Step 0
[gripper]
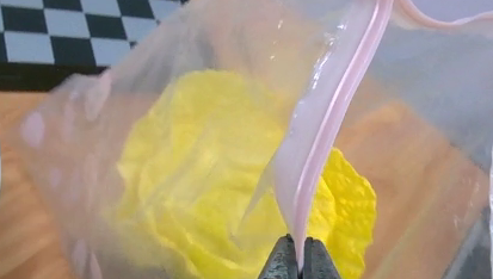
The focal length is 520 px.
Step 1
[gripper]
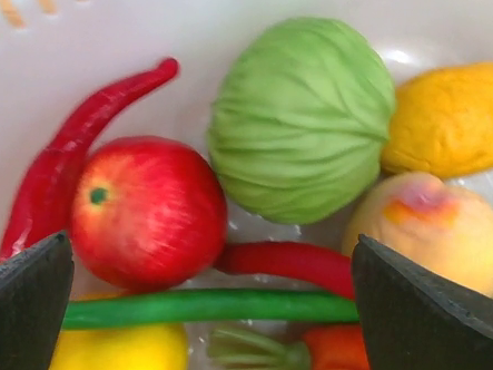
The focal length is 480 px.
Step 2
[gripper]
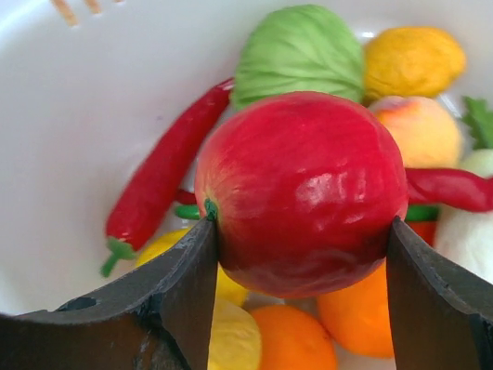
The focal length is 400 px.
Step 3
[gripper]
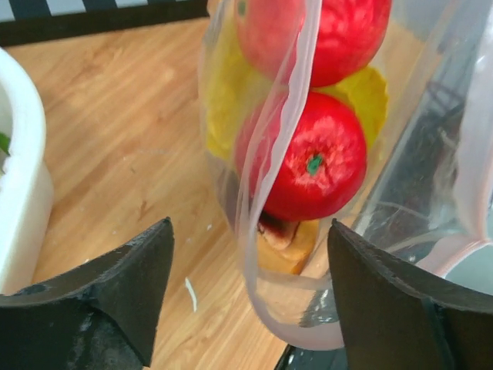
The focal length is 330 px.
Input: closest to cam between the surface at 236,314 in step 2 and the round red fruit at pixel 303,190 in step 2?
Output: the round red fruit at pixel 303,190 in step 2
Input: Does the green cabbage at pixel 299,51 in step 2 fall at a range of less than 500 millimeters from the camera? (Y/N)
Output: Y
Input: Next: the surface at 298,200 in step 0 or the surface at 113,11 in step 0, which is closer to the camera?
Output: the surface at 298,200 in step 0
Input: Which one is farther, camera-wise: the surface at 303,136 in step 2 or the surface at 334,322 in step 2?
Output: the surface at 334,322 in step 2
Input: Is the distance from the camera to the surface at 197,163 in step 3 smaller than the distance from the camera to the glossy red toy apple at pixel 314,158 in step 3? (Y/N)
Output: N
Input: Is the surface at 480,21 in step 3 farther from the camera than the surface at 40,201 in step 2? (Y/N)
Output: N
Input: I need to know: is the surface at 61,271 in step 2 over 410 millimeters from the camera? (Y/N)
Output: N
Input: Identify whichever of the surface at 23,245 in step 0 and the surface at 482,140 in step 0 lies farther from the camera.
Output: the surface at 23,245 in step 0
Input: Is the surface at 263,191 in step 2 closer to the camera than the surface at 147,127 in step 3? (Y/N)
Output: Y
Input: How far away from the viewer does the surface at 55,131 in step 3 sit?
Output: approx. 362 millimeters
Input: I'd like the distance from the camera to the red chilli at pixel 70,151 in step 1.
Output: approx. 201 millimeters
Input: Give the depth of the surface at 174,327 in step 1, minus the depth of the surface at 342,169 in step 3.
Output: 57 millimeters
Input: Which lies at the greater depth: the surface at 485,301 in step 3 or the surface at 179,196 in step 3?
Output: the surface at 179,196 in step 3
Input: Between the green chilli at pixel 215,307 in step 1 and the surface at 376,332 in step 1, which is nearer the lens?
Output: the surface at 376,332 in step 1
